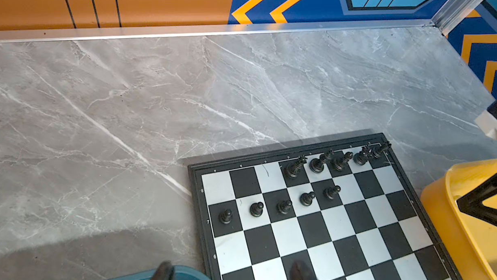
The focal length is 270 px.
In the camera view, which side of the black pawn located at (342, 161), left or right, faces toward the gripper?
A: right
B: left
B
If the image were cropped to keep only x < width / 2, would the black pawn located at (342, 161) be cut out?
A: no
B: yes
B
